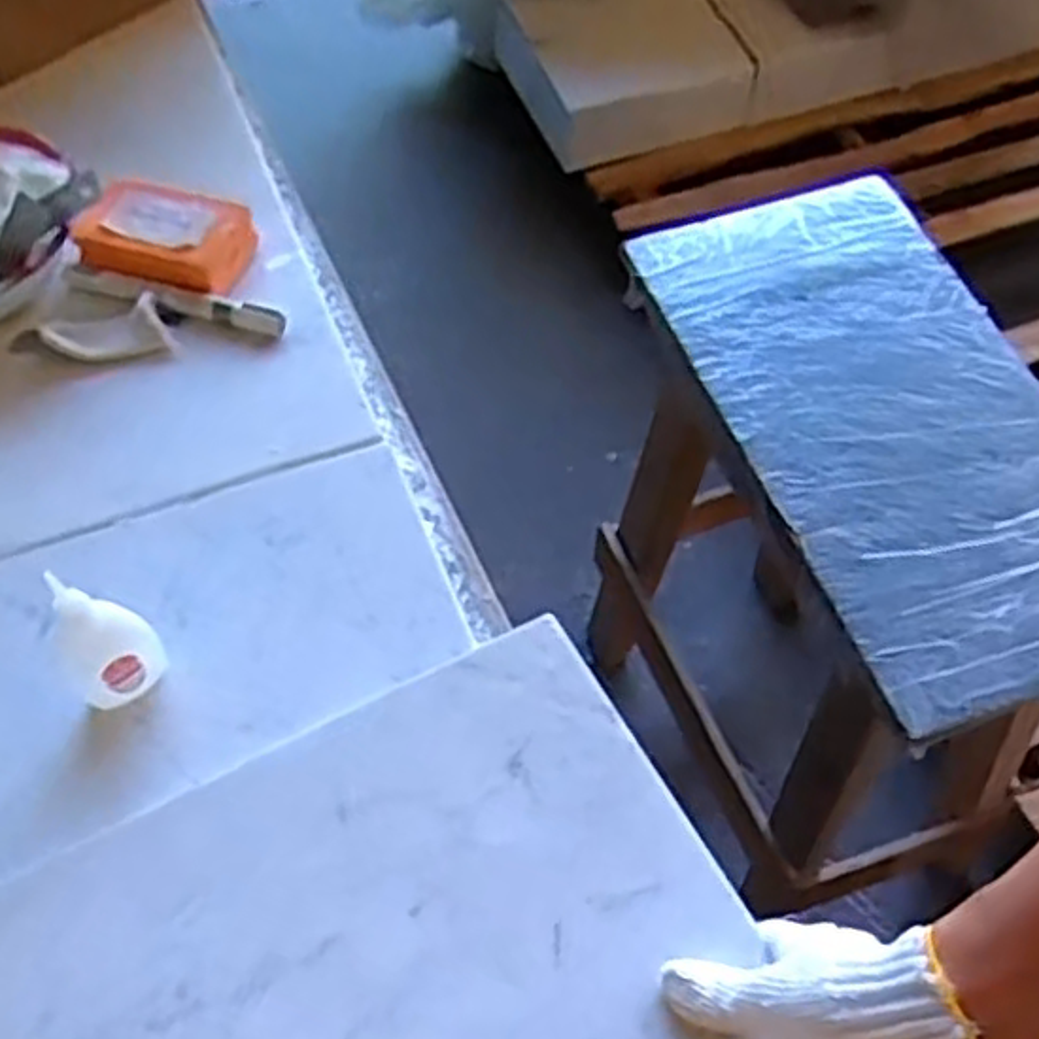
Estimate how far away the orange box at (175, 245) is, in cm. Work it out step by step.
Opposite edges: (74, 221), (253, 261)
True size ≈ 11.6 cm
Size in pixels = √((253 - 74)² + (261 - 221)²) = 183 px
Focal length ≈ 1090 px
Distance from the camera = focal length × true size / size in pixels = 1090 × 11.6 / 183 = 69.1 cm
